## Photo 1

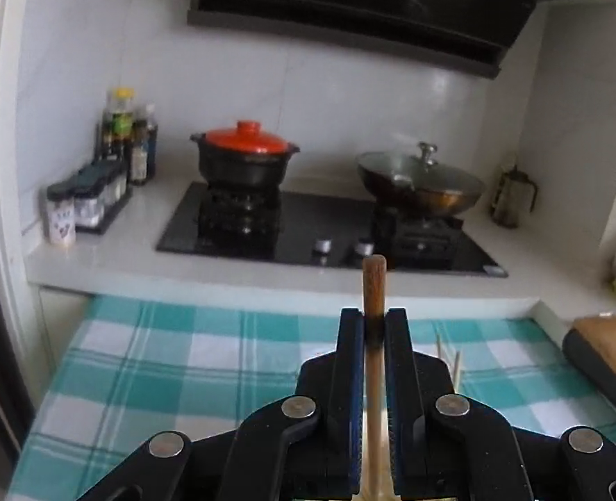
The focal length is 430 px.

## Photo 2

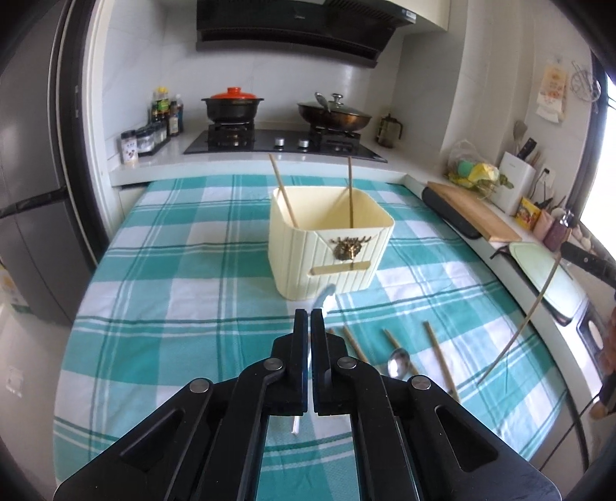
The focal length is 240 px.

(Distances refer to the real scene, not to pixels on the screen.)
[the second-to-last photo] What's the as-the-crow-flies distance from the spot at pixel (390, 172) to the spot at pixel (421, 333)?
Somewhere around 36.8 centimeters.
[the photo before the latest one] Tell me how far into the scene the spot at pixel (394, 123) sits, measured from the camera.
I'd estimate 121.6 centimeters.
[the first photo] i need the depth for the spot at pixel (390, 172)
About 92.5 centimeters from the camera.
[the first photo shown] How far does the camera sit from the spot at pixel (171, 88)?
Estimated at 111.3 centimeters.
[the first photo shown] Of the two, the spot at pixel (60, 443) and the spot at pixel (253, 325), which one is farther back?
That's the spot at pixel (253, 325).
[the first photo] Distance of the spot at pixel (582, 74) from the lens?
Roughly 94.2 centimeters from the viewpoint.
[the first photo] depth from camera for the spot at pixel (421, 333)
Roughly 75.6 centimeters.
